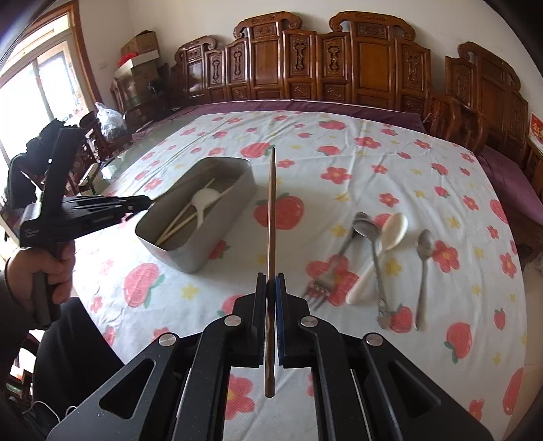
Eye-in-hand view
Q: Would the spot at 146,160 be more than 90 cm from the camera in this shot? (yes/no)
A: no
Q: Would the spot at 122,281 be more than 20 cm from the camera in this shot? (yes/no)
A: yes
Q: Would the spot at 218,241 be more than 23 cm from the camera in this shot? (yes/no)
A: yes
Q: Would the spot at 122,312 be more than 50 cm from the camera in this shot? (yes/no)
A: no
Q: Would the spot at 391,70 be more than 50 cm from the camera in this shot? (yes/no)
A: yes
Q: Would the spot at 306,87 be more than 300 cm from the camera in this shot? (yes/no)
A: no
